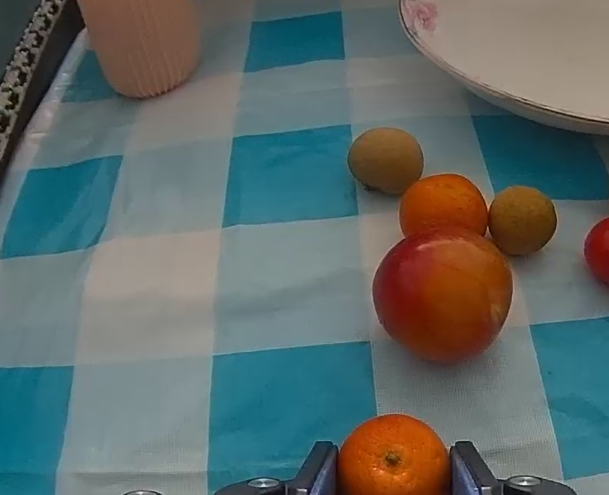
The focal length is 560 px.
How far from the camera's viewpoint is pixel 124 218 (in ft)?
0.803

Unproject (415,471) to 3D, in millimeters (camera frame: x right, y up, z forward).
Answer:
(26, -55, 128)

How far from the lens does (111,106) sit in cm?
30.3

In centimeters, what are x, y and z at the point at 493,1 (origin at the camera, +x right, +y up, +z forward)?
(10.5, 15.1, 30.0)

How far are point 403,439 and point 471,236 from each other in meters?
0.068

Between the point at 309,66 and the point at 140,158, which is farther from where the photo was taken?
the point at 309,66

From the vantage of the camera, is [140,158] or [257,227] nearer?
[257,227]

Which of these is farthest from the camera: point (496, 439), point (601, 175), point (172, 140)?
point (172, 140)

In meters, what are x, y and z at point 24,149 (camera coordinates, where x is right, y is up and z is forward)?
(-0.158, 0.058, 0.285)

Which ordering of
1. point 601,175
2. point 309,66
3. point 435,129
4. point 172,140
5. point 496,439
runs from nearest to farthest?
point 496,439
point 601,175
point 435,129
point 172,140
point 309,66

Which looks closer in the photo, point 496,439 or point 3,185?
point 496,439

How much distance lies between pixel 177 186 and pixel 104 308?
0.066 metres

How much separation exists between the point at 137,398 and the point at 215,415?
0.103ft

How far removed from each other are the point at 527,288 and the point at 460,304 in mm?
50

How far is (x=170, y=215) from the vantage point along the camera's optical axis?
24.1cm

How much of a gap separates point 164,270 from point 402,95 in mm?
141

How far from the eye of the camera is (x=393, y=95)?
271mm

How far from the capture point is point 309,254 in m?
0.217

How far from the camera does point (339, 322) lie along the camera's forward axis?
0.644 feet

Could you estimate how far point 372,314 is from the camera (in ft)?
0.645

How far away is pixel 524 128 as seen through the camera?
0.807ft

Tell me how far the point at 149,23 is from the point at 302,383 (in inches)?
7.81

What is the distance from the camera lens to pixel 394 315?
166 millimetres
